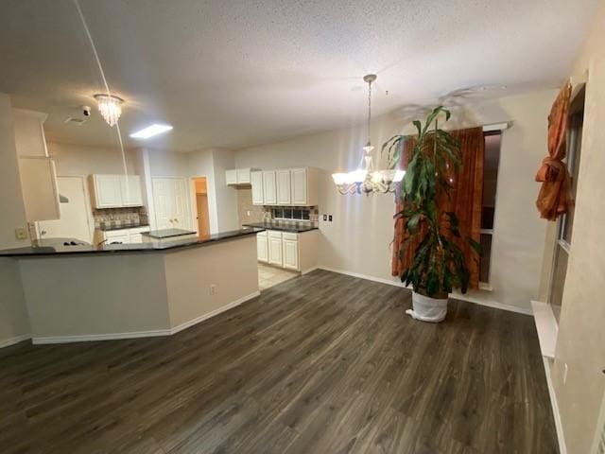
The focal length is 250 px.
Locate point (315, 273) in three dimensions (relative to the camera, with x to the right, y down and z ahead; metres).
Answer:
(0.24, 0.89, 4.77)

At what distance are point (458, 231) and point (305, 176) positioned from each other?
2.58 m

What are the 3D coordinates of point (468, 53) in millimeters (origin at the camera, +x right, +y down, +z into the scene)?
(1373, -1435, 2078)

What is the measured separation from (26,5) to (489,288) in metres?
4.89

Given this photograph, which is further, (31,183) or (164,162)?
(164,162)

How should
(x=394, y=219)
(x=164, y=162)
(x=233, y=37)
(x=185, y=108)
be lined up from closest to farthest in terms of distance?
(x=233, y=37)
(x=185, y=108)
(x=394, y=219)
(x=164, y=162)

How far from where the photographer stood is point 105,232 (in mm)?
5305

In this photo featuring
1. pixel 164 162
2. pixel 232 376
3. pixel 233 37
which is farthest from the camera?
pixel 164 162

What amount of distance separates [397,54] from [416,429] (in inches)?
110

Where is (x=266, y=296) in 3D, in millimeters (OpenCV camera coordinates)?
(-552, 1053, 3807)

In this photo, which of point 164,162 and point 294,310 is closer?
point 294,310

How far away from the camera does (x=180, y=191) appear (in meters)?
6.54

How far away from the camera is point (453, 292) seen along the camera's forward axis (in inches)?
144

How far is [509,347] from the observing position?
98.1 inches

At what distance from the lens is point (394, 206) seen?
3.98 m

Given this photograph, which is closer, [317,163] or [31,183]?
[31,183]

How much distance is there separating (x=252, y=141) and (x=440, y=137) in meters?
3.65

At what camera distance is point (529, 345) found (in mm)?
2516

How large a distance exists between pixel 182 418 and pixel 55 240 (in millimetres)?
3315

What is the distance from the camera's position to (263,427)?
1681mm

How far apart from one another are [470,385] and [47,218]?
15.7ft

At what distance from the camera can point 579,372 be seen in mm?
1339

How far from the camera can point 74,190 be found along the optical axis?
5113mm
